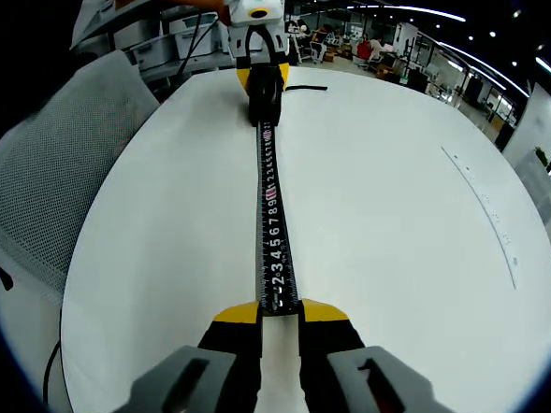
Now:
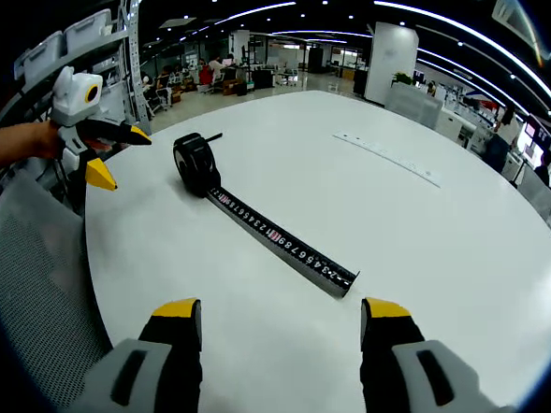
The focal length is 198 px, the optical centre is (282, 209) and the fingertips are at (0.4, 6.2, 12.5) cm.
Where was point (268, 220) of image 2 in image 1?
[278, 176]
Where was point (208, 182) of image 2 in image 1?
[264, 113]
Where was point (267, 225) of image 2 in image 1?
[274, 178]
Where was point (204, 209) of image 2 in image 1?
[244, 136]
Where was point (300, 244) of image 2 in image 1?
[282, 219]
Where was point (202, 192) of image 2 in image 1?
[254, 119]
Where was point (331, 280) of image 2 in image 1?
[269, 283]
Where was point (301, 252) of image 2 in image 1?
[275, 228]
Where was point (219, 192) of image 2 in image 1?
[268, 128]
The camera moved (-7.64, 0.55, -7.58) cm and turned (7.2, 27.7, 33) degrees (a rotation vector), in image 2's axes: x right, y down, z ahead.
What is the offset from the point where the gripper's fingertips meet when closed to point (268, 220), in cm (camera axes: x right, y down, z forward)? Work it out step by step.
Match in image 1: (278, 176)
Lens distortion: small
Without the rotation = (278, 176) rotated by (-7.2, -27.7, -33) degrees = (166, 236)
Disparity in x = 166 − 268 = -102 px
Pixels from centre = 166 − 282 = -116 px
Depth = (focal length × move right − pixels from centre × move ahead) ÷ disparity = (198 × (-7.64) − (-116) × (-7.58)) ÷ (-102) = (-1512.72 − 879.28) ÷ (-102) = -2392 ÷ (-102) = 23.5 cm
Right of the camera = (x − centre x) × depth ÷ focal length = (268 − 282) × 23.5 ÷ 198 = -1.7 cm
Down from the camera = (y − centre y) × depth ÷ focal length = (220 − 209) × 23.5 ÷ 198 = 1.3 cm
From the fingertips = (right, down, depth) − fingertips = (-1.7, 1.3, 23.5) − (0.4, 6.2, 12.5) = (-2.1, -4.9, 11.0) cm
Between the fingers? no
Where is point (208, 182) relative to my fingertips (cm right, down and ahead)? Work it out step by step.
Match in image 1: (264, 113)
Lens distortion: small
Without the rotation = (264, 113) rotated by (-7.2, -27.7, -33) degrees = (106, 182)
Disparity in x = 106 − 208 = -102 px
Pixels from centre = 106 − 282 = -176 px
Depth = (focal length × move right − pixels from centre × move ahead) ÷ disparity = (198 × (-7.64) − (-176) × (-7.58)) ÷ (-102) = (-1512.72 − 1334.08) ÷ (-102) = -2846.8 ÷ (-102) = 27.9 cm
Right of the camera ≈ -11.1 cm
Down from the camera ≈ -3.9 cm
From the fingertips = (right, down, depth) − fingertips = (-11.1, -3.9, 27.9) − (0.4, 6.2, 12.5) = (-11.5, -10.1, 15.4) cm
Between the fingers? no
